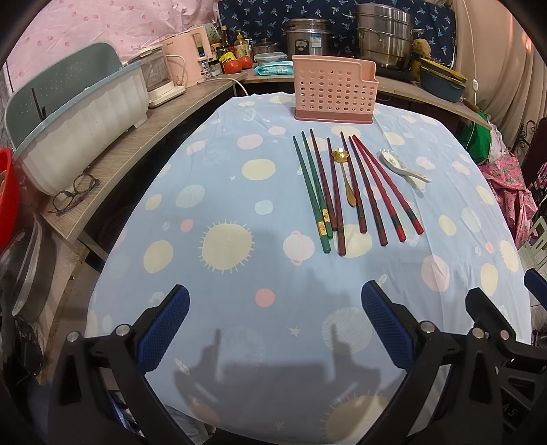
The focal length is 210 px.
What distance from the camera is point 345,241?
23.1 cm

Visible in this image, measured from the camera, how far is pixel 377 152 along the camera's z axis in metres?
0.338

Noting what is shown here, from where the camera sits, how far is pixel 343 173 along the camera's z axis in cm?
30.4

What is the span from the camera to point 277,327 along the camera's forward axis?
0.596ft

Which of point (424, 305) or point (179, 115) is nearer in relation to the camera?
point (424, 305)

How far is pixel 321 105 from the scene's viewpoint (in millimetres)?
400

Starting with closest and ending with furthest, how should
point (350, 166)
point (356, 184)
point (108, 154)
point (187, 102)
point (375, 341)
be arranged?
point (375, 341) < point (356, 184) < point (350, 166) < point (108, 154) < point (187, 102)

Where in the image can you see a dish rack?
(79, 123)

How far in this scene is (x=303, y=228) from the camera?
9.80 inches

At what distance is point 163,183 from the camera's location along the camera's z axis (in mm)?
328

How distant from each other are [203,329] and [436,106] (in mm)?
1045

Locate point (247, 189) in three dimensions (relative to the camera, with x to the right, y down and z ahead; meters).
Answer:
(-0.039, -0.047, 0.298)

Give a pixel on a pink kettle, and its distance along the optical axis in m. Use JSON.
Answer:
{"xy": [185, 58], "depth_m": 0.561}

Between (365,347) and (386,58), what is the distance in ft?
3.387

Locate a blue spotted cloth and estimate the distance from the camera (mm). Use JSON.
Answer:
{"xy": [239, 192], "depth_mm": 295}

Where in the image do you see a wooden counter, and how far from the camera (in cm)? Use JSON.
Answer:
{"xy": [144, 137], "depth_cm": 38.2}

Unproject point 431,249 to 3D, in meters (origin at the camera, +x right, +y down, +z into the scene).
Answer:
(0.199, 0.035, 0.209)

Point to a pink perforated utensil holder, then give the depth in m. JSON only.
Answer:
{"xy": [334, 90], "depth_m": 0.365}

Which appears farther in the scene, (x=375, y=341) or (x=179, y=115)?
(x=179, y=115)

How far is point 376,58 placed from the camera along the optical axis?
63.4 cm

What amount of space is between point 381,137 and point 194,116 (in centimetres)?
47.5

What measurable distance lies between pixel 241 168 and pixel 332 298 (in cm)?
23.7

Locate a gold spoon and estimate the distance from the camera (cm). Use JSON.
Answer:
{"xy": [345, 175], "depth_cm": 30.1}
